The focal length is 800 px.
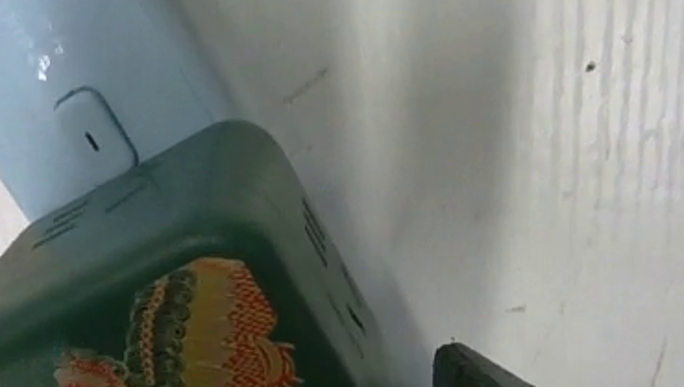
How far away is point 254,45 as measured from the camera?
0.554 ft

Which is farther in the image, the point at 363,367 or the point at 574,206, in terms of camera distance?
the point at 574,206

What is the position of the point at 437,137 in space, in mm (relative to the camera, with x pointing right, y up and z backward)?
(19, 11, -174)

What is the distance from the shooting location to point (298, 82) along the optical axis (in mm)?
171

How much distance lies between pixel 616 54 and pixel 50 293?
0.12 meters

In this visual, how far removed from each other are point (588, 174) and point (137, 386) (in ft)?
0.36

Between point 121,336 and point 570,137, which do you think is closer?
point 121,336

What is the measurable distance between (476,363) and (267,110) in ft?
0.24

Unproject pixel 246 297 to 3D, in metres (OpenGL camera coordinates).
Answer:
(-0.012, -0.013, -0.101)

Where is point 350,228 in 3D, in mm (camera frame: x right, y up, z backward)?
(1, -8, -183)

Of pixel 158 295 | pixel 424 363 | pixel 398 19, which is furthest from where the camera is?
pixel 424 363

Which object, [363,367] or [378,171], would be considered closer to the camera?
[363,367]

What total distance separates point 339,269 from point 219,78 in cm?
5.3

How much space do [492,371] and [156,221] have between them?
56 millimetres

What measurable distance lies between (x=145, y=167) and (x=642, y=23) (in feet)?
0.32

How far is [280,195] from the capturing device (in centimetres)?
12.5

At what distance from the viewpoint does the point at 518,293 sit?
18.6cm

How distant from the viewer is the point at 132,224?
0.11 metres

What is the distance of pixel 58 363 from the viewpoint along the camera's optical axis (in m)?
0.10

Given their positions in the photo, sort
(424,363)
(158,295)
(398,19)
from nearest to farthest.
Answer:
1. (158,295)
2. (398,19)
3. (424,363)

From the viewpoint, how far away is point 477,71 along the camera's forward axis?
16.8cm

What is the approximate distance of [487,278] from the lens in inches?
7.29

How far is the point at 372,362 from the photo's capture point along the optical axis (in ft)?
0.40
